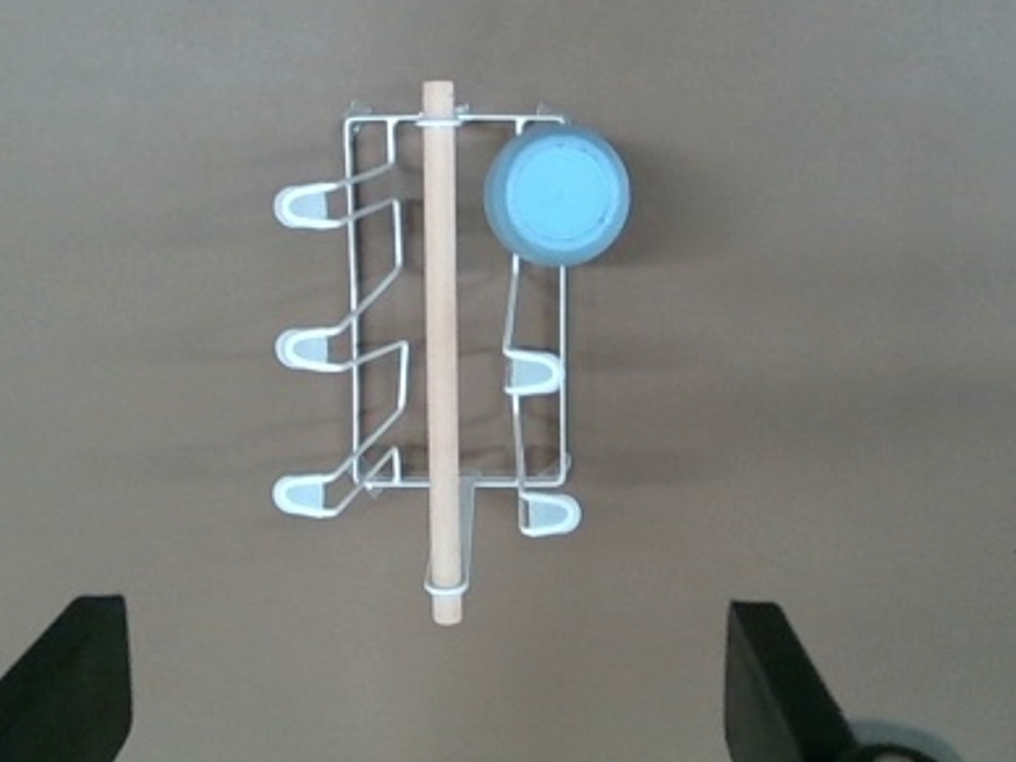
**Question:** Say the depth of the wooden rod. Round it.
**Answer:** Roughly 0.44 m.

**Question:** What's the camera depth reading for the light-blue cup? Round it.
**Answer:** Depth: 0.46 m.

**Question:** Not the length, the width: how wide is the light-blue cup? Round it.
**Answer:** Around 0.07 m, I'd say.

